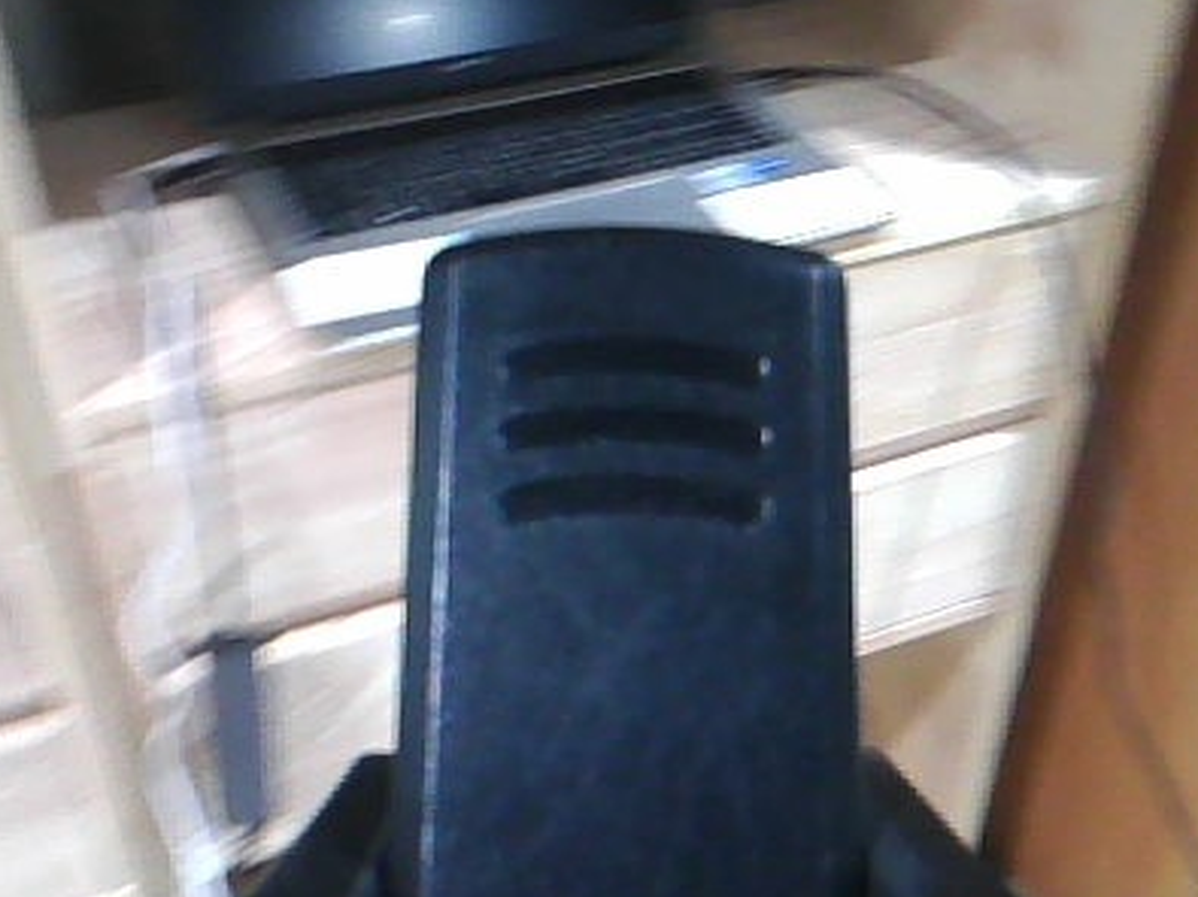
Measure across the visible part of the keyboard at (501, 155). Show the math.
True span ≈ 25.3 cm
Endpoints: (292, 192), (746, 112)
Span in the image = √((746 − 292)² + (192 − 112)²) = 461 px
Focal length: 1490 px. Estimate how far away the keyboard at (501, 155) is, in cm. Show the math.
Distance from the camera = focal length × true span / span in the image = 1490 × 25.3 / 461 = 81.8 cm
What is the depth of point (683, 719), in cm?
9.5
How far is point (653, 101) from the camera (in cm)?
83.5
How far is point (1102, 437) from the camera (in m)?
1.072
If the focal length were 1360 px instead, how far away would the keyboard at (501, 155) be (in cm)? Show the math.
Distance from the camera = focal length × true span / span in the image = 1360 × 25.3 / 461 = 74.6 cm
